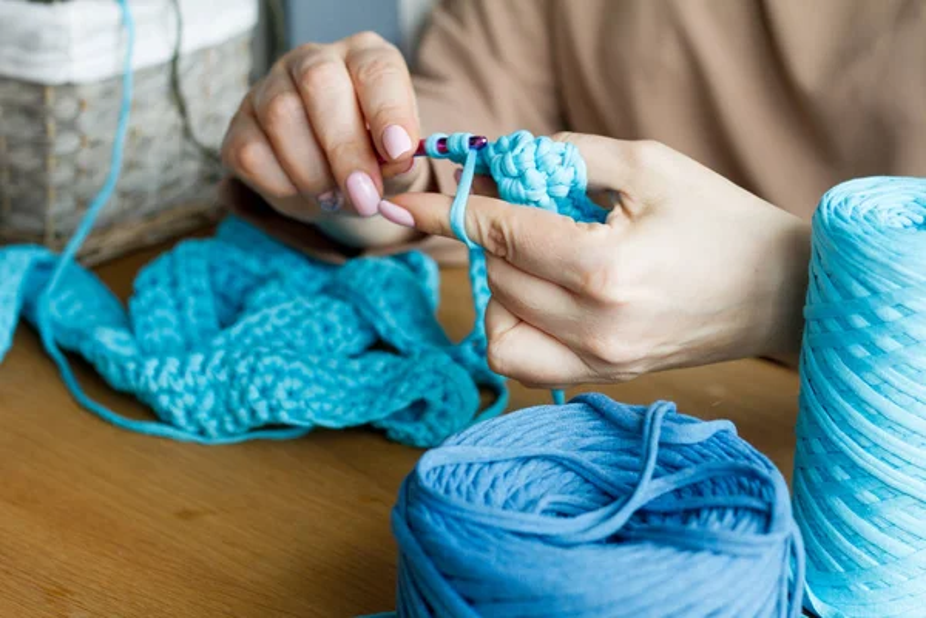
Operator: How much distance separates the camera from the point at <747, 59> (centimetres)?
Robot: About 81.1 cm from the camera.
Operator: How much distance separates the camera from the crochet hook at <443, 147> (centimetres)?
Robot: About 66.8 cm from the camera.
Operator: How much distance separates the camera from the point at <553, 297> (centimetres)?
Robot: About 62.4 cm from the camera.
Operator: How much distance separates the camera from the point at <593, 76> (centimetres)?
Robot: About 87.3 cm from the camera.
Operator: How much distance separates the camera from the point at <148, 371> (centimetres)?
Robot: About 72.3 cm from the camera.
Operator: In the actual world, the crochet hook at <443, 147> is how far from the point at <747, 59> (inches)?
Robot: Roughly 8.4 in in a straight line.
